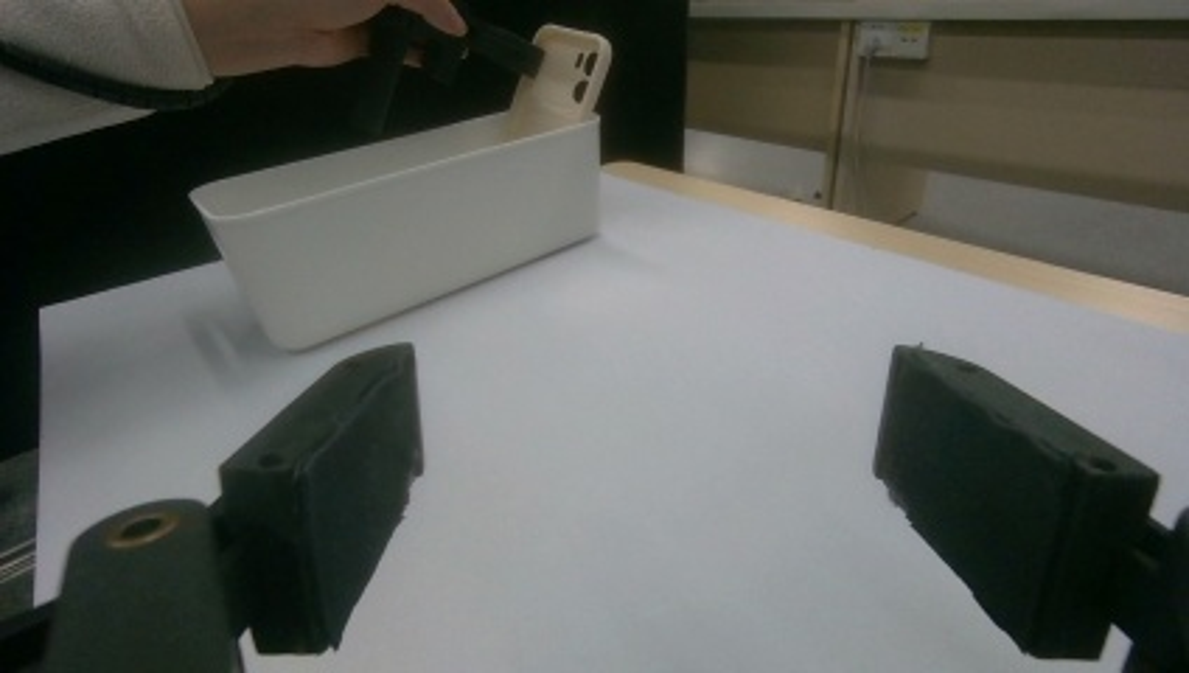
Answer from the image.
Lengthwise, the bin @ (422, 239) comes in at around 25.8 cm.
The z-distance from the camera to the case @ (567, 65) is 48.2 cm.
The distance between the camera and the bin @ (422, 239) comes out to 40.2 cm.
